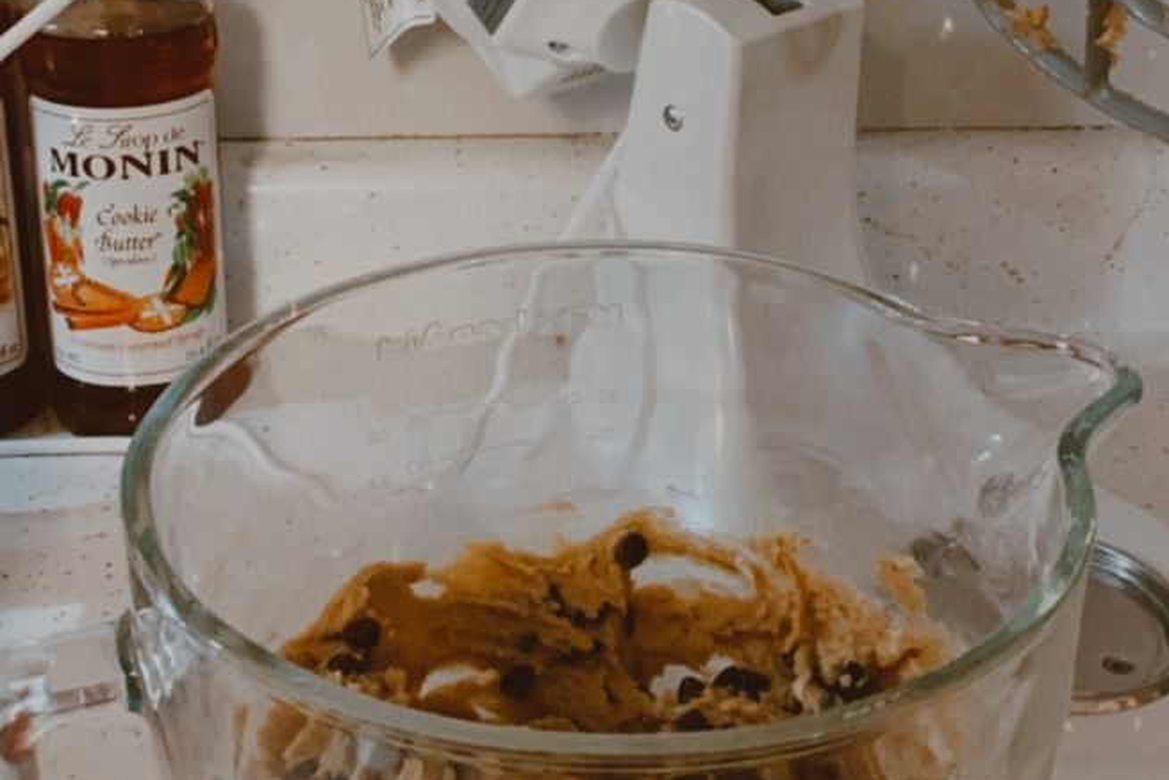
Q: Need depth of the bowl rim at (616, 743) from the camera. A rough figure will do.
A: About 69 cm.
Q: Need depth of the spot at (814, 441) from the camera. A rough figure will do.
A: About 93 cm.
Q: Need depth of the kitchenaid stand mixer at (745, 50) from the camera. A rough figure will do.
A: About 99 cm.
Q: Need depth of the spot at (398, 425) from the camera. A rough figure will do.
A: About 93 cm.
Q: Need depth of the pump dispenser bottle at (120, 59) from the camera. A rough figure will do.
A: About 109 cm.
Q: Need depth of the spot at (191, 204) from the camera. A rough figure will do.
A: About 110 cm.
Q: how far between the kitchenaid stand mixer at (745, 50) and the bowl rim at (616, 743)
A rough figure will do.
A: It's about 34 cm.
